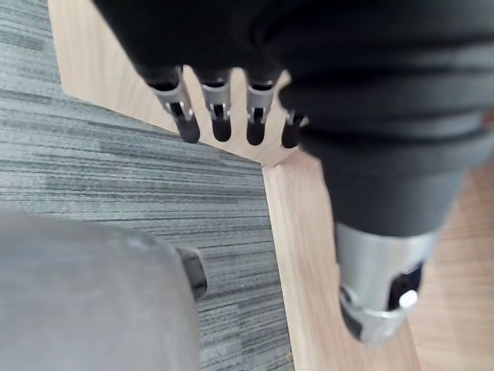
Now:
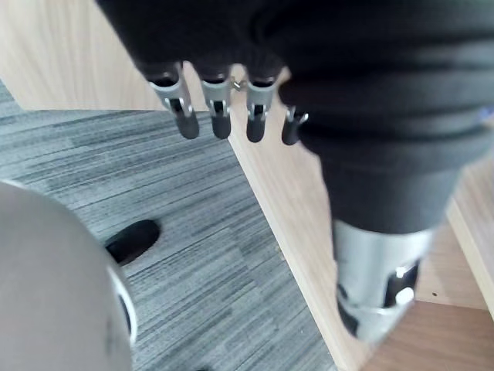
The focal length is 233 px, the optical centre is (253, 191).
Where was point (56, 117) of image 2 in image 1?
[96, 116]
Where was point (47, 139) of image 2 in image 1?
[74, 133]
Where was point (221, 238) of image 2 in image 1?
[222, 318]
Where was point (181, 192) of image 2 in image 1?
[195, 240]
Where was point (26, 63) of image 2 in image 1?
[91, 37]
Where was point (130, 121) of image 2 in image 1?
[171, 145]
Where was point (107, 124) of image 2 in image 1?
[147, 140]
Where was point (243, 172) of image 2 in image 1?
[272, 240]
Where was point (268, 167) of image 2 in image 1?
[305, 243]
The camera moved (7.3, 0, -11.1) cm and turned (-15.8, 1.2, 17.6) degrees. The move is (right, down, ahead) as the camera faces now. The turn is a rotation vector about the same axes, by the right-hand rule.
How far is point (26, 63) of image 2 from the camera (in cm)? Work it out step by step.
In image 1: (91, 37)
Lens distortion: small
Corrected for the turn = (91, 37) rotated by (15.8, -1.2, -17.6) degrees = (-16, -2)
Disparity in y = -2 − 63 = -65 px
Pixels from centre = -2 − 191 = -193 px
Depth = (focal length × move down − pixels from centre × move ahead) ÷ disparity = (233 × 0 − (-193) × (-11.1)) ÷ (-65) = (0 − 2142.3) ÷ (-65) = -2142.3 ÷ (-65) = 33.0 cm
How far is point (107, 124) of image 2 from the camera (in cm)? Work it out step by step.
In image 1: (147, 140)
Lens distortion: small
Corrected for the turn = (147, 140) rotated by (15.8, -1.2, -17.6) degrees = (110, 107)
Disparity in y = 107 − 124 = -17 px
Pixels from centre = 107 − 191 = -84 px
Depth = (focal length × move down − pixels from centre × move ahead) ÷ disparity = (233 × 0 − (-84) × (-11.1)) ÷ (-17) = (0 − 932.4) ÷ (-17) = -932.4 ÷ (-17) = 54.8 cm
